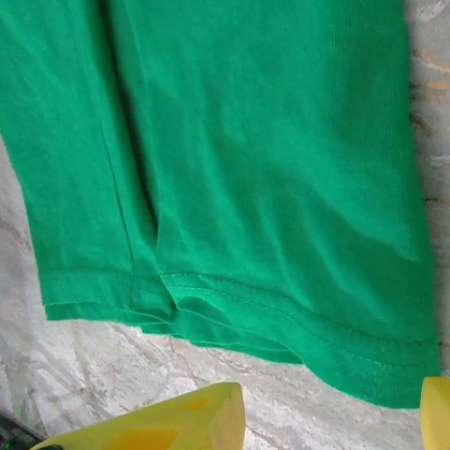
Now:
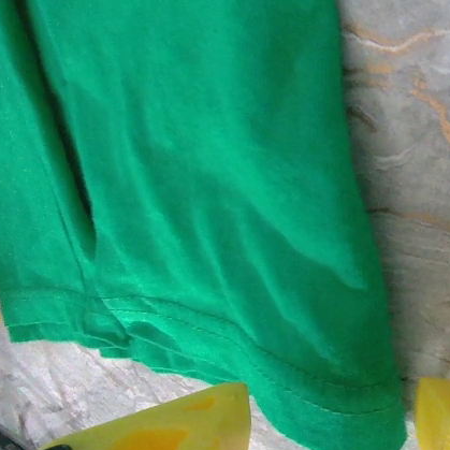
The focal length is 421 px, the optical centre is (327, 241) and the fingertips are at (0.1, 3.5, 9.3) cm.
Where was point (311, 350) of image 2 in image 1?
[367, 313]
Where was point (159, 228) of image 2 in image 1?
[224, 212]
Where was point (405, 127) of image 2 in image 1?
out of view
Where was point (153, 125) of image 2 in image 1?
[228, 122]
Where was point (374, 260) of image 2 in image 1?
[426, 239]
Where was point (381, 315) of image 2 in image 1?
[430, 285]
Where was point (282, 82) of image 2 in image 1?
[362, 91]
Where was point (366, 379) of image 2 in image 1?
[415, 336]
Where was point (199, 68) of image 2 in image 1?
[280, 76]
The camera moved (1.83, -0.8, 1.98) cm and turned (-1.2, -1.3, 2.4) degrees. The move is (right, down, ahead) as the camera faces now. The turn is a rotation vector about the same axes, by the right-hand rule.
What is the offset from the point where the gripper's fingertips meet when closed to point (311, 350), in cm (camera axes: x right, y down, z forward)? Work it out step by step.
In image 1: (367, 313)
Lens distortion: small
Without the rotation = (367, 313) rotated by (1.2, 1.3, -2.4) degrees = (379, 302)
Shift in x = 379 - 311 = 68 px
Pixels from centre = 379 - 327 = 52 px
Depth = (focal length * move right - pixels from centre * move ahead) / shift = (421 * 1.83 - 52 * 1.98) / 68 = (770.43 - 102.96) / 68 = 667.47 / 68 = 9.8 cm
Right of the camera = (x - centre x) * depth / focal length = (311 - 327) * 9.8 / 421 = -0.4 cm
Down from the camera = (y - centre y) * depth / focal length = (350 - 241) * 9.8 / 421 = 2.5 cm
Offset = (right, down, depth) - fingertips = (-0.4, 2.5, 9.8) - (0.1, 3.5, 9.3) = (-0.5, -1.0, 0.5) cm
Would closing now pinch that exact spot? maybe
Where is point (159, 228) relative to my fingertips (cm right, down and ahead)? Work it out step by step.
In image 1: (224, 212)
Lens distortion: small
Without the rotation = (224, 212) rotated by (1.2, 1.3, -2.4) degrees = (233, 207)
Shift in x = 233 - 159 = 74 px
Pixels from centre = 233 - 327 = -94 px
Depth = (focal length * move right - pixels from centre * move ahead) / shift = (421 * 1.83 - (-94) * 1.98) / 74 = (770.43 - (-186.12)) / 74 = 956.55 / 74 = 12.9 cm
Right of the camera = (x - centre x) * depth / focal length = (159 - 327) * 12.9 / 421 = -5.1 cm
Down from the camera = (y - centre y) * depth / focal length = (228 - 241) * 12.9 / 421 = -0.4 cm
Offset = (right, down, depth) - fingertips = (-5.1, -0.4, 12.9) - (0.1, 3.5, 9.3) = (-5.2, -3.9, 3.6) cm
Would closing now pinch that exact spot? no
